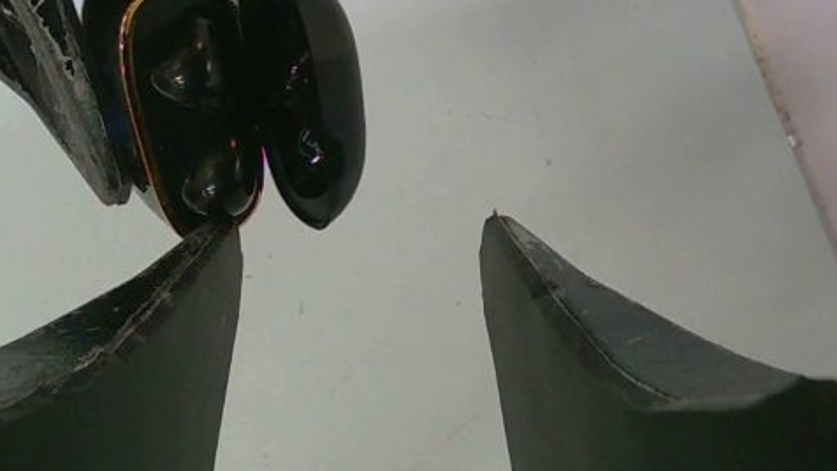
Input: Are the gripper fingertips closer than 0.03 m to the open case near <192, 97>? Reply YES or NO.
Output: NO.
